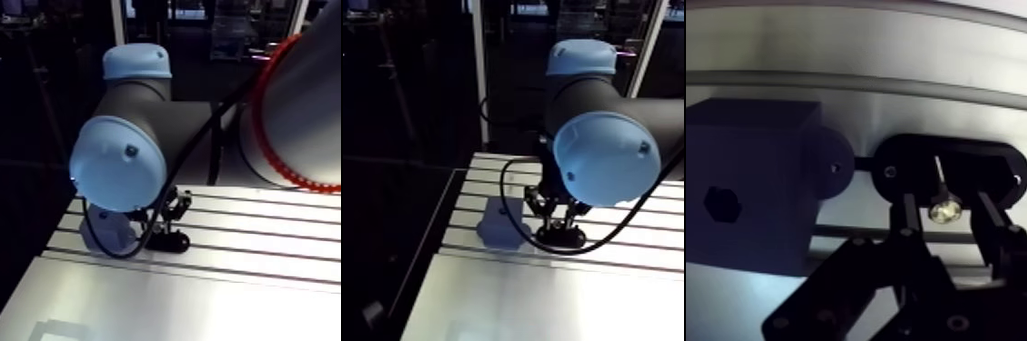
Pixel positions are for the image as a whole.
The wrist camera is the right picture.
> What distance separates the dark blue block at column 765, row 163 from the camera? Tell me briefly.
About 146 millimeters.
> Which is the far one, the black oval holder at column 1006, row 170 or the surface at column 804, row 133? Tell me briefly.
The black oval holder at column 1006, row 170.
> Which one is more in the foreground, the surface at column 996, row 49 or the surface at column 909, row 234? Answer in a sentence.
The surface at column 909, row 234 is in front.
